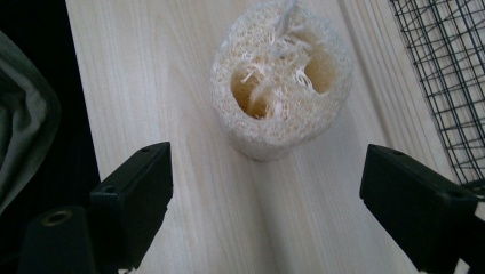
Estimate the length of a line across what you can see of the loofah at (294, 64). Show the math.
Physical size ≈ 5.8 cm
Opposite edges: (218, 112), (338, 37)
Size in pixels = √((338 − 218)² + (112 − 37)²) = 142 px
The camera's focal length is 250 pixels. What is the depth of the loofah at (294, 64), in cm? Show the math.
Depth = focal length × physical size / size in pixels = 250 × 5.8 / 142 = 10.2 cm
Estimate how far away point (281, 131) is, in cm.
10.5
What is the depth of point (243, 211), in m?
0.175
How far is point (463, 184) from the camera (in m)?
0.172
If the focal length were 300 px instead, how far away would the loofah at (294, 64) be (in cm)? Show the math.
Depth = focal length × physical size / size in pixels = 300 × 5.8 / 142 = 12.3 cm
